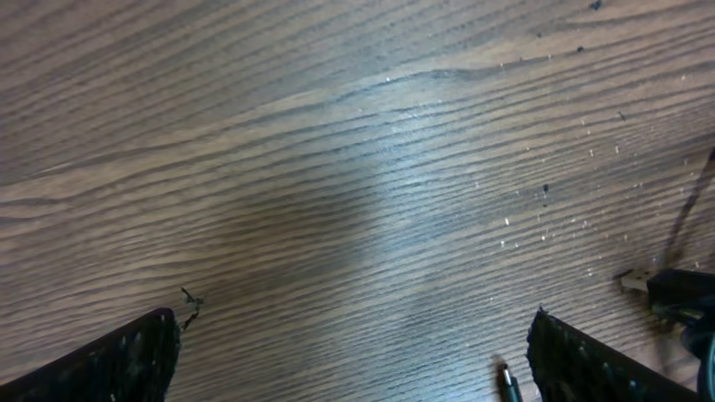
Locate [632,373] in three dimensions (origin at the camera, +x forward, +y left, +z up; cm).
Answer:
(6.3, -4.8, -3.0)

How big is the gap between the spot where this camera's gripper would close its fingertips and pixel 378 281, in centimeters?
7.5

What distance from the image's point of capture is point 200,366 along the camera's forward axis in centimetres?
16.6

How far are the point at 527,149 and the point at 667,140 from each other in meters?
0.071

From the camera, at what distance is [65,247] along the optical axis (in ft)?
0.536

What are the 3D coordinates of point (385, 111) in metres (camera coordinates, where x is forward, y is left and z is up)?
(0.169, -0.013, 0.042)

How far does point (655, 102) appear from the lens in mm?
175

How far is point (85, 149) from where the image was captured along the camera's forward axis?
16.4 cm

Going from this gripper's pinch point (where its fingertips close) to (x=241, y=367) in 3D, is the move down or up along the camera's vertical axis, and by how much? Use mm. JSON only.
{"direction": "down", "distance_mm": 43}

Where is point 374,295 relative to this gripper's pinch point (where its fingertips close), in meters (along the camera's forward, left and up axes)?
(0.075, -0.008, -0.010)

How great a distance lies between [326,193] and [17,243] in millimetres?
142

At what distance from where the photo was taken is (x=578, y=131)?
0.174 meters

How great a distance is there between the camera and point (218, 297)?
6.55 inches

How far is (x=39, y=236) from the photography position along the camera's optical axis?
0.535 feet

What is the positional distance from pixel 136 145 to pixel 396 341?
15.0 centimetres

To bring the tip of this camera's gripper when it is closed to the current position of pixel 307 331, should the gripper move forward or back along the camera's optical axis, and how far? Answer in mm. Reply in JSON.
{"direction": "forward", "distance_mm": 73}

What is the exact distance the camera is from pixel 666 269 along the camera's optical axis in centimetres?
15.9

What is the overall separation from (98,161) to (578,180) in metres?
0.225

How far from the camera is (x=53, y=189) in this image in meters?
0.163

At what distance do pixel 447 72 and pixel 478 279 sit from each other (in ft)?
0.326

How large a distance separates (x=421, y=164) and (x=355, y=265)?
56 millimetres

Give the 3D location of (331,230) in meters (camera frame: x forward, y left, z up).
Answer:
(0.169, 0.013, -0.013)
